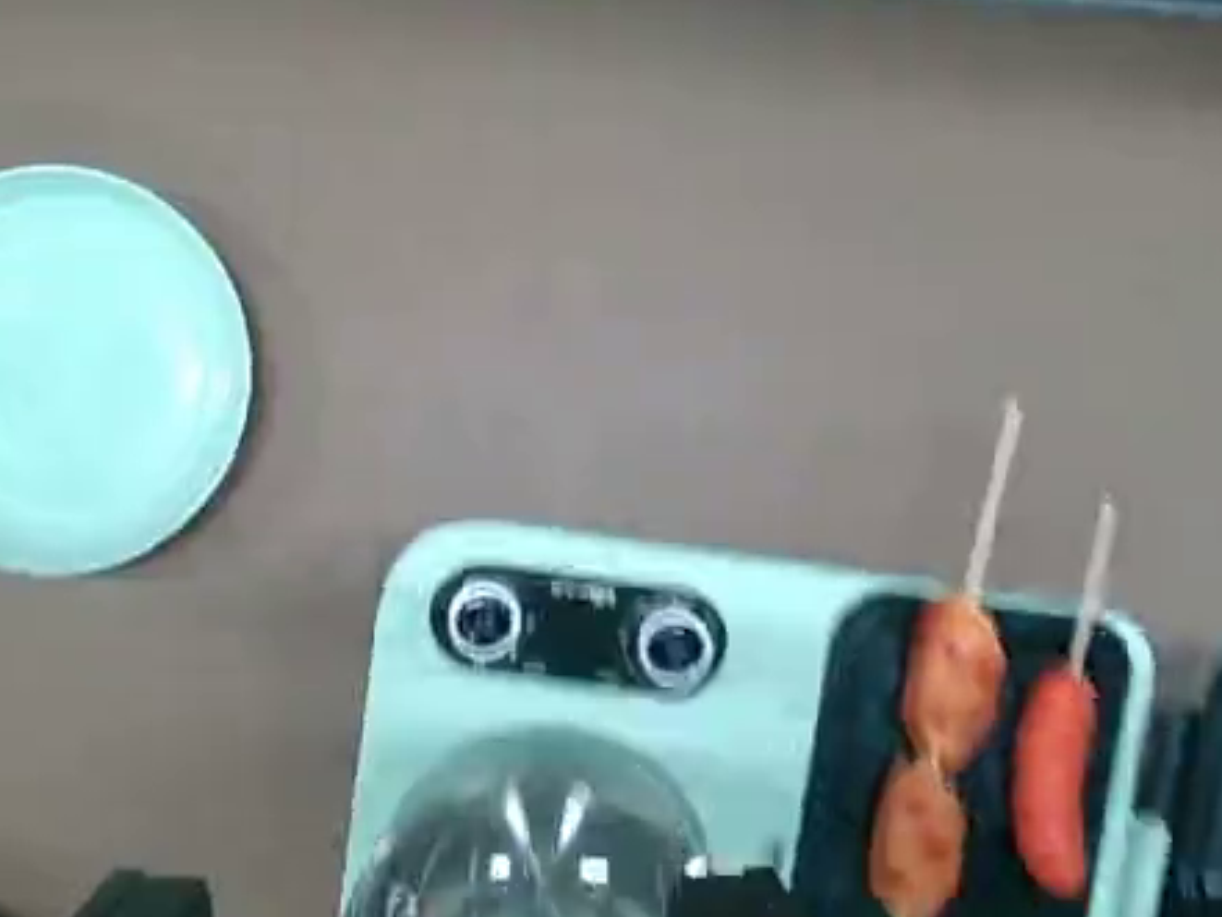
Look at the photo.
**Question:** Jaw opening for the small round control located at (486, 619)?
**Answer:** 3cm.

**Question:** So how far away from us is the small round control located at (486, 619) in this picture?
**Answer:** 47cm.

